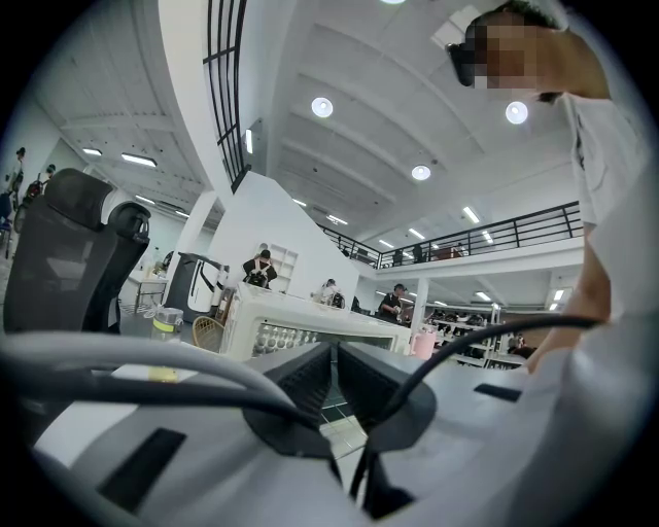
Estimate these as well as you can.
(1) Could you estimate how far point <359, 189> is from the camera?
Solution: Looks like 18.3 ft.
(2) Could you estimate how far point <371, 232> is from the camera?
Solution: Looks like 21.5 ft.
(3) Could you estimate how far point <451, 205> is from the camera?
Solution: Looks like 15.2 ft.
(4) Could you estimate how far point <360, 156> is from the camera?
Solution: Looks like 14.5 ft.
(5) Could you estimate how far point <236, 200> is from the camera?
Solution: Looks like 11.1 ft.
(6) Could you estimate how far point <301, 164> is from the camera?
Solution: Looks like 17.0 ft.
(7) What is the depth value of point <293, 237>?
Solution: 12.5 ft, roughly.
